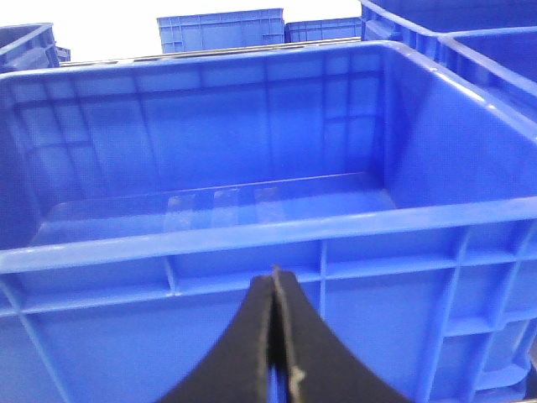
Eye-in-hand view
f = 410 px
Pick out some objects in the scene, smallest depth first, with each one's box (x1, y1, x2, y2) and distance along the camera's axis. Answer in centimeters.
- blue plastic bin: [441, 27, 537, 121]; 47.0 cm
- blue plastic bin: [0, 42, 537, 403]; 49.5 cm
- blue plastic bin: [0, 24, 59, 73]; 58.0 cm
- blue plastic bin: [158, 8, 284, 53]; 141.9 cm

